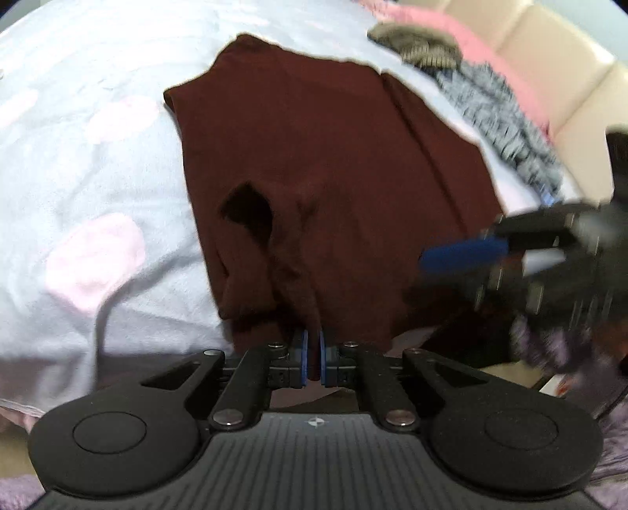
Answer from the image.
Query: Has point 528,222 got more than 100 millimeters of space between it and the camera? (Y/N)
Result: Y
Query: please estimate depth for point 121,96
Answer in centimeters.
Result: Roughly 20.8 centimeters from the viewpoint.
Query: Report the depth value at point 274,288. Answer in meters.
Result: Depth: 0.162 meters.
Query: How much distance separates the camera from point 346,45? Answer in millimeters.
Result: It's about 470 millimeters away.
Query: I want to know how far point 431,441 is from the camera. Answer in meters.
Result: Looks like 0.050 meters.
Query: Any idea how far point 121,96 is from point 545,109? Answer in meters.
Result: I get 1.184 meters.
